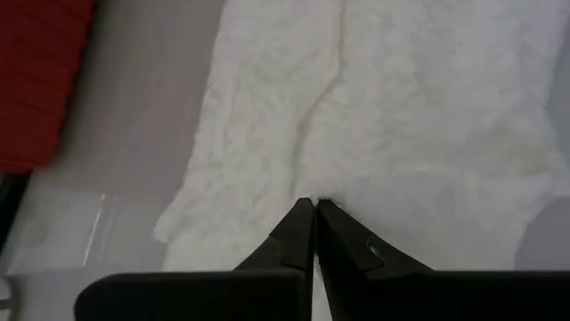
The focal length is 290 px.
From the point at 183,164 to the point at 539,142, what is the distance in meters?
0.299

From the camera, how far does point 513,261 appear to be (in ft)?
0.625

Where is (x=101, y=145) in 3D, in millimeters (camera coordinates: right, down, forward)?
(-222, -21, 341)

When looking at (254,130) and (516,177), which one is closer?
(516,177)

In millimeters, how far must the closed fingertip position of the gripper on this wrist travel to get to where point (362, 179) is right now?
133

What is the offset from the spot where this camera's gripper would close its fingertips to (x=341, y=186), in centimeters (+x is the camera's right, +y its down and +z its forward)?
(3.4, 0.0, 12.7)

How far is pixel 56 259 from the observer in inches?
12.62

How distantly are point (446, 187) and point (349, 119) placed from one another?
0.302 ft

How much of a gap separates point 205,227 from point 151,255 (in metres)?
0.065

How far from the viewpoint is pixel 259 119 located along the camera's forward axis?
27.7cm

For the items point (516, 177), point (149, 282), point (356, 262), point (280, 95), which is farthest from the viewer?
point (280, 95)

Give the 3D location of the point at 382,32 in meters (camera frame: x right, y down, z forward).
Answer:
(0.084, -0.115, 0.253)

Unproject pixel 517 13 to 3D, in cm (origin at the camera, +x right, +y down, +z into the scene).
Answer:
(17.7, -11.5, 21.9)

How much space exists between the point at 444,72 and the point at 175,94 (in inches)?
10.51

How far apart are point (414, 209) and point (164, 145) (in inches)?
9.93

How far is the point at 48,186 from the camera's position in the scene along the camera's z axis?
1.162 ft

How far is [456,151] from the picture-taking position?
0.703ft

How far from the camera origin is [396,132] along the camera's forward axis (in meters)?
0.231

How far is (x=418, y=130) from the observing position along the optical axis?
226 mm

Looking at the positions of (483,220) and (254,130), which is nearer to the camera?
(483,220)

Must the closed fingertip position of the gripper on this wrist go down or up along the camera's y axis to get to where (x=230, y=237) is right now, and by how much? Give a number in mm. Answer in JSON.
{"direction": "down", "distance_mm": 47}

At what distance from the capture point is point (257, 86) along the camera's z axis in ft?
0.938

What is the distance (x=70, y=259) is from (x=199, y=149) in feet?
0.633

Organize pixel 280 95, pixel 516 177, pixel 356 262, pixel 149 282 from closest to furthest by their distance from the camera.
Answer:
pixel 149 282
pixel 356 262
pixel 516 177
pixel 280 95

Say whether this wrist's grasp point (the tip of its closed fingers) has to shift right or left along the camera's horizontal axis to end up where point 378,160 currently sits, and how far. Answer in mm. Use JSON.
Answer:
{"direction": "right", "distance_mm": 63}

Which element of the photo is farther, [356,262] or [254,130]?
[254,130]

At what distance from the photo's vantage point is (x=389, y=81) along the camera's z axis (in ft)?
0.793
